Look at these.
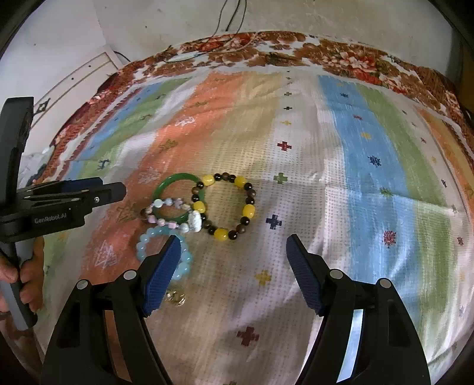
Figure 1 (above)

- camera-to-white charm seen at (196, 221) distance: 18.6 cm
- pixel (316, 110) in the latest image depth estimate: 28.5 cm
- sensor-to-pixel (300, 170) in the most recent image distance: 21.3 cm
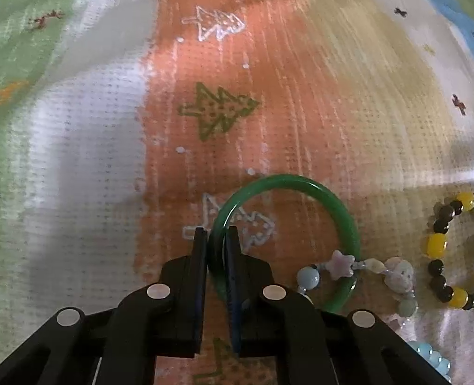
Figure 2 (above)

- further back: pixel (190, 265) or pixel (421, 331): pixel (421, 331)
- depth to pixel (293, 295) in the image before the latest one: 14.0 cm
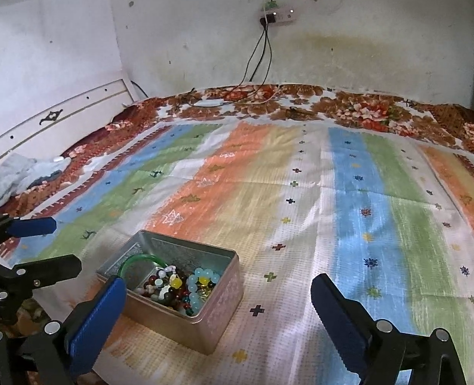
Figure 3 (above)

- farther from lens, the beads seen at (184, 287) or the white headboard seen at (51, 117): the white headboard
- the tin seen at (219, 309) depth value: 19.9 cm
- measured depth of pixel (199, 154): 63.7 cm
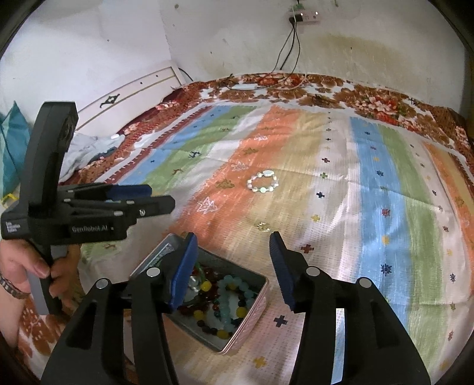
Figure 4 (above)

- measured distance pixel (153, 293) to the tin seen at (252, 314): 11.3 cm
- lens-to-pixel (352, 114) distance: 55.8 cm
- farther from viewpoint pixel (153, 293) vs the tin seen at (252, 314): the tin seen at (252, 314)
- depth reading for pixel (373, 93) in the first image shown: 33.3 cm
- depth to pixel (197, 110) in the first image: 34.1 cm
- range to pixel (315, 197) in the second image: 13.7 cm
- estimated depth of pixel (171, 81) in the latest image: 107.8 cm
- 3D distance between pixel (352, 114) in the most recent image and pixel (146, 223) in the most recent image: 76.7 cm
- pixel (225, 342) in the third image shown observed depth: 20.5 cm
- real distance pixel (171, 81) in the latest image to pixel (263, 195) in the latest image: 122.7 cm
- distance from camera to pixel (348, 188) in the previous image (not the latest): 43.6 cm
